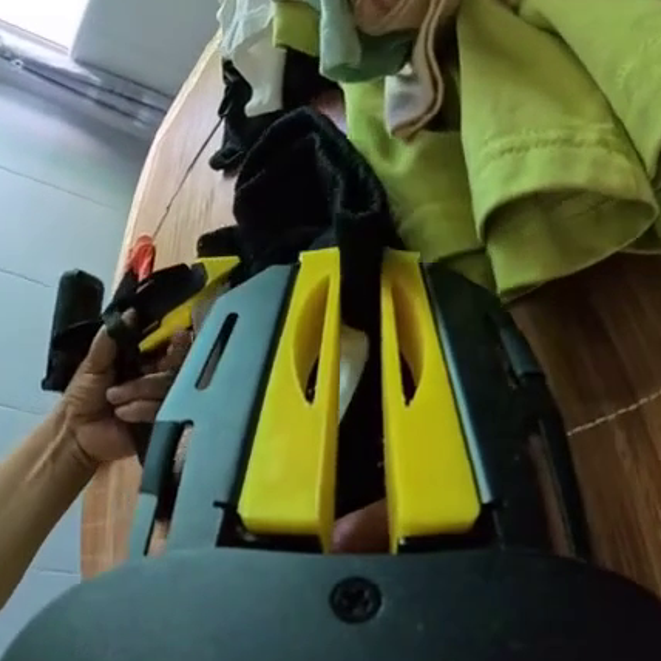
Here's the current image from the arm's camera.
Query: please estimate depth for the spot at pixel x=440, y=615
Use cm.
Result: 5
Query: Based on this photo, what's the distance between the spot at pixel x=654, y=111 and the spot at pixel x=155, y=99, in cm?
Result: 267
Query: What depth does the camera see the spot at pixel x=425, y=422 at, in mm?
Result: 75
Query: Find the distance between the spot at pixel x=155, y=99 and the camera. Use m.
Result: 2.16
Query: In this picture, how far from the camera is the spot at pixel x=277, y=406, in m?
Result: 0.08
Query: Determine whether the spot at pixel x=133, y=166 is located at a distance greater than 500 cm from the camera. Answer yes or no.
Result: No.
